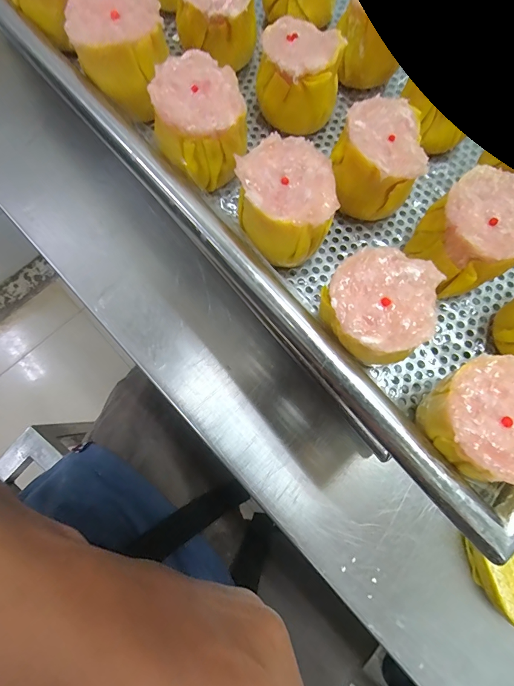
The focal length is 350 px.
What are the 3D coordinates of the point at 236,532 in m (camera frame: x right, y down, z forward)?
(-0.025, 0.235, 0.438)

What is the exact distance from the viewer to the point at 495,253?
12.0cm

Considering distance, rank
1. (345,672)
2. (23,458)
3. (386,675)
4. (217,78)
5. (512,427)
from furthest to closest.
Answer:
(386,675) → (23,458) → (345,672) → (217,78) → (512,427)

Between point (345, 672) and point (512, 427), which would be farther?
point (345, 672)

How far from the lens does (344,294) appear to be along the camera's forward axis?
0.362ft

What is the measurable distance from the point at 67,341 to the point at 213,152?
112.3 centimetres

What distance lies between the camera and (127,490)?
1.292 ft

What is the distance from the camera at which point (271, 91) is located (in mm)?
153

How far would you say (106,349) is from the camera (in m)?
1.137

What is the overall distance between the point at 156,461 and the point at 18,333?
3.039 feet

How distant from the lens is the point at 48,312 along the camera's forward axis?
109.5cm

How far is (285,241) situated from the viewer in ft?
0.405

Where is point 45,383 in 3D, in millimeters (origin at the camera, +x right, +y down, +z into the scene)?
(-663, 126, 1107)

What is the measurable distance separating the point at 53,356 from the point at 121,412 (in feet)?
2.675

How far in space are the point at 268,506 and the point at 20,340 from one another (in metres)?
1.145

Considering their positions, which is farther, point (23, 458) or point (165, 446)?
point (23, 458)

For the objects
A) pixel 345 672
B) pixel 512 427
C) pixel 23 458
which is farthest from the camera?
pixel 23 458

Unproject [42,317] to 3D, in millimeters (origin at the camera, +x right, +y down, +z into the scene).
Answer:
(-668, -80, 1096)

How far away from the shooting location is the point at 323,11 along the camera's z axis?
17.7cm

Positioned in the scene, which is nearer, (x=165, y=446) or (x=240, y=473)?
(x=240, y=473)

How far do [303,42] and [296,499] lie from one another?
0.216 meters

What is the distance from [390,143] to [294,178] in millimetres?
43

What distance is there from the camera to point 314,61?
0.458 feet
